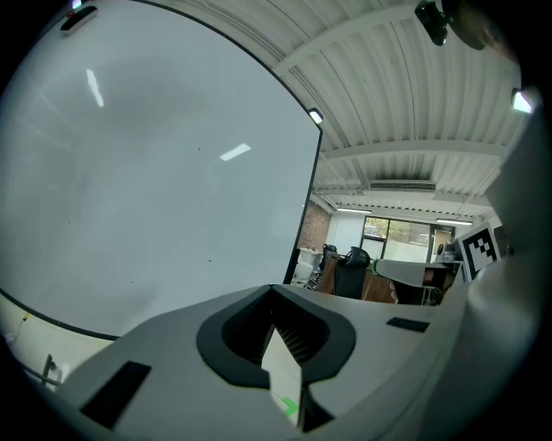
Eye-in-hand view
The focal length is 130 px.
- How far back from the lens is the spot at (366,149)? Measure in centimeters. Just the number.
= 181.6
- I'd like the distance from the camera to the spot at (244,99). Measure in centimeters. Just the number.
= 27.9
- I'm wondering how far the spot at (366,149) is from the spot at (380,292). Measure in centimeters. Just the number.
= 218.7
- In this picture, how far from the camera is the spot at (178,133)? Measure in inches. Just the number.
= 8.0
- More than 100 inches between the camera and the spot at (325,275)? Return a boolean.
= False
